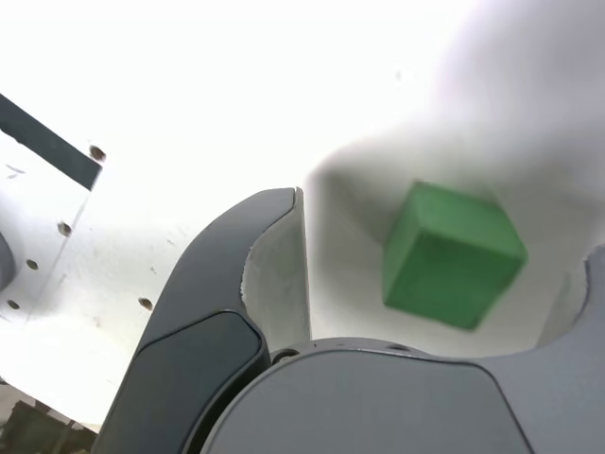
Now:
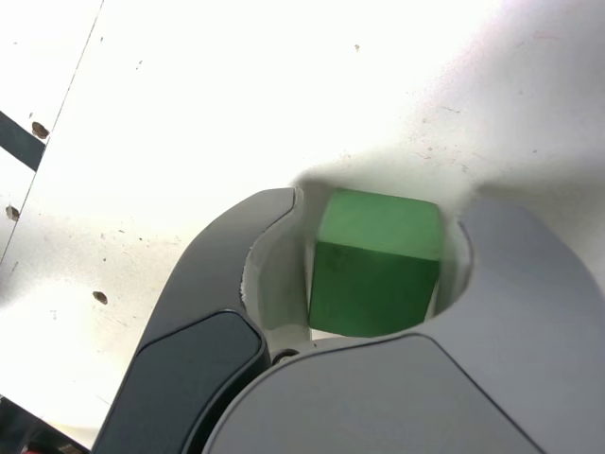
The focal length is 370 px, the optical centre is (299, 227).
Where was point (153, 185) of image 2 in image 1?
[204, 199]
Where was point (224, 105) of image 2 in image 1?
[276, 127]
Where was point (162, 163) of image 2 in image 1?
[214, 179]
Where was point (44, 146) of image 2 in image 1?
[101, 167]
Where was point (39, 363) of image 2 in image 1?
[79, 369]
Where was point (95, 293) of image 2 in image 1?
[140, 300]
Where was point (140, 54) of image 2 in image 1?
[199, 84]
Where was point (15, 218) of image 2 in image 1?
[66, 234]
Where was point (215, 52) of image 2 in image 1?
[269, 81]
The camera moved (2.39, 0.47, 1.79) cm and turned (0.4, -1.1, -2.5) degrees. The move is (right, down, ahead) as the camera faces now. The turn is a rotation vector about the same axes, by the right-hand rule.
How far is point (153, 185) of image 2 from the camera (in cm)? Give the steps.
In image 1: (204, 199)
Lens distortion: small
With the camera's turn undone = (204, 199) rotated by (-0.4, 1.1, 2.5) degrees = (213, 198)
Parallax in x = 213 − 153 = 60 px
Pixels from centre = 213 − 299 = -86 px
Depth = (focal length × move right − pixels from centre × move ahead) / parallax = (370 × 2.39 − (-86) × 1.79) / 60 = (884.3 − (-153.94)) / 60 = 1038.24 / 60 = 17.3 cm
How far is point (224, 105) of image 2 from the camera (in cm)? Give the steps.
In image 1: (276, 127)
Lens distortion: small
With the camera's turn undone = (276, 127) rotated by (-0.4, 1.1, 2.5) degrees = (287, 129)
Parallax in x = 287 − 224 = 63 px
Pixels from centre = 287 − 299 = -12 px
Depth = (focal length × move right − pixels from centre × move ahead) / parallax = (370 × 2.39 − (-12) × 1.79) / 63 = (884.3 − (-21.48)) / 63 = 905.78 / 63 = 14.4 cm
